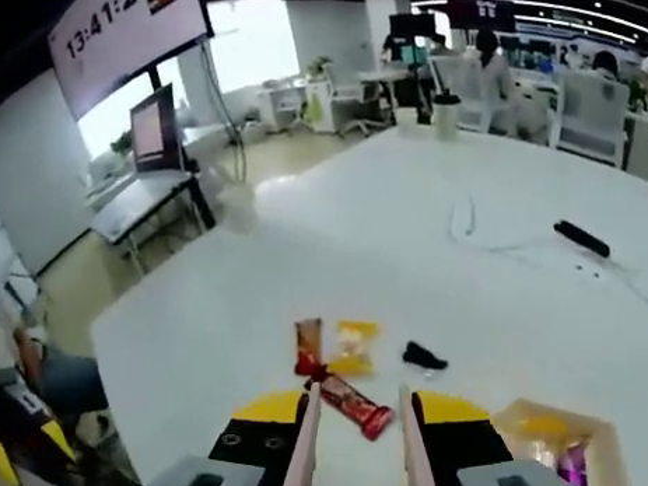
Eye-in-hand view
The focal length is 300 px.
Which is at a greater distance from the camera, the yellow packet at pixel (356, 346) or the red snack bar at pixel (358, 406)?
The yellow packet
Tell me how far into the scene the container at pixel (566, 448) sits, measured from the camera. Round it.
15 cm
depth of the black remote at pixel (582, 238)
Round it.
36 cm
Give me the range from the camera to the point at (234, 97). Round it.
429 cm
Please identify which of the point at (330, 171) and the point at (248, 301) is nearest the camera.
The point at (248, 301)
